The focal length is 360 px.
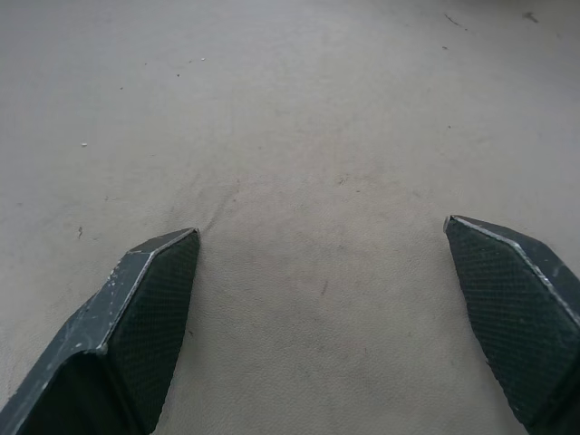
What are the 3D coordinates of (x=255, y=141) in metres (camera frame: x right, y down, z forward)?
(-0.012, -0.027, 0.124)

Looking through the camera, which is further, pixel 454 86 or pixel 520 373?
pixel 454 86

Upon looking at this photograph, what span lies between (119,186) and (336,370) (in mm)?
85

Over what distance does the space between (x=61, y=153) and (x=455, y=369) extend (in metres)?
0.136

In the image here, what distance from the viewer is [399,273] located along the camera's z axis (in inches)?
3.98

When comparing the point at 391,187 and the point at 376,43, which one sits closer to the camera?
the point at 391,187

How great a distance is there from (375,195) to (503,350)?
0.056 m

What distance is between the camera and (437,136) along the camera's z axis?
125 mm

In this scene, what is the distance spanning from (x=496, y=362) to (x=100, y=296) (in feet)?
0.266

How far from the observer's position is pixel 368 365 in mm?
91

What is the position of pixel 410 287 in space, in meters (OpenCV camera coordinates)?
(0.034, 0.019, 0.100)

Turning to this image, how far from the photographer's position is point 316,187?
11.5 cm

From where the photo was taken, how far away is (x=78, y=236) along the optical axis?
0.104 m

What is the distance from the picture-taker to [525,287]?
6.8 centimetres

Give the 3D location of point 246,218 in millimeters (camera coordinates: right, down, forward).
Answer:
(-13, 0, 109)

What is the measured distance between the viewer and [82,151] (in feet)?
0.389

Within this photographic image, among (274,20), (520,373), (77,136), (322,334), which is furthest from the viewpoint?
(274,20)

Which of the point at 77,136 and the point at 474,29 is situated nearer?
the point at 77,136

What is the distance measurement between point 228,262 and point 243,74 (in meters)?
0.077

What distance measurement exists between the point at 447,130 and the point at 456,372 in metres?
0.081

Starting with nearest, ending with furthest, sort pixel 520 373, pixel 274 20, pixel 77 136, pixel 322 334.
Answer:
pixel 520 373, pixel 322 334, pixel 77 136, pixel 274 20

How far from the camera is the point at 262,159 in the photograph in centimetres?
12.0

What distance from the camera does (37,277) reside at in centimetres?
9.8
